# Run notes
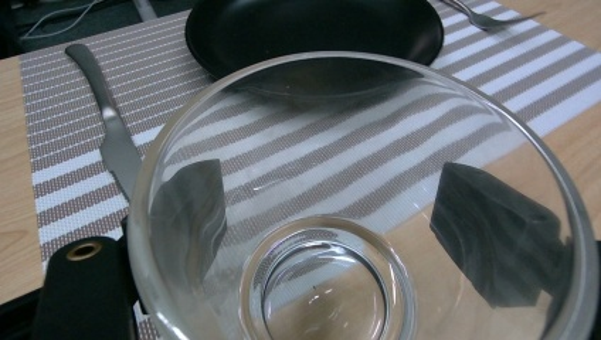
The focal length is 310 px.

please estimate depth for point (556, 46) about 27.6 cm
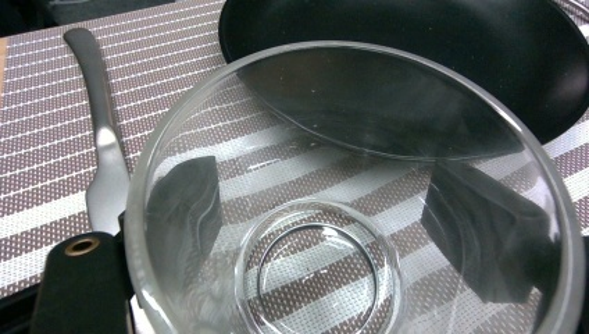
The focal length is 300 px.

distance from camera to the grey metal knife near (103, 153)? about 15.3 cm
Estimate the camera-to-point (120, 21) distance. about 22.0 cm
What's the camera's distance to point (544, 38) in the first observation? about 28.1 cm
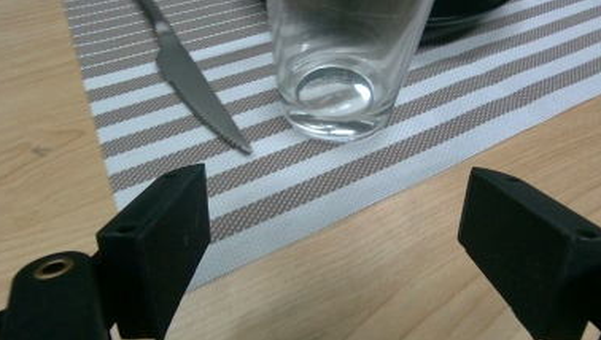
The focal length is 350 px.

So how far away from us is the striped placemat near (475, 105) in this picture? about 20.2 cm
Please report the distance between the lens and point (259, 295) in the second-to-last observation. about 9.8 cm
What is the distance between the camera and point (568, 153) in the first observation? about 20.4 cm
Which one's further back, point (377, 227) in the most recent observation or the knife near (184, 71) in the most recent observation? the knife near (184, 71) in the most recent observation
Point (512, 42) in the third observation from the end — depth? about 28.0 cm
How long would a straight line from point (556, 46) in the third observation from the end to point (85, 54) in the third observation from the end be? about 41.8 cm
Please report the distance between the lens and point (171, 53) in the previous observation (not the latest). about 20.0 cm
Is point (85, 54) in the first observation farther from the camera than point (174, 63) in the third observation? yes
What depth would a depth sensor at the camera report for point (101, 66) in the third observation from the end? about 26.2 cm
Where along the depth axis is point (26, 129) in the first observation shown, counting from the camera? about 22.1 cm
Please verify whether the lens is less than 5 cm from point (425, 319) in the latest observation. no
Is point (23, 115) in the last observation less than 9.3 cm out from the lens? no
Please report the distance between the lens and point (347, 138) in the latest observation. about 18.1 cm
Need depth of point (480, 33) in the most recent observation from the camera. about 24.7 cm
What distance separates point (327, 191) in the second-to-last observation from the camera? about 13.5 cm
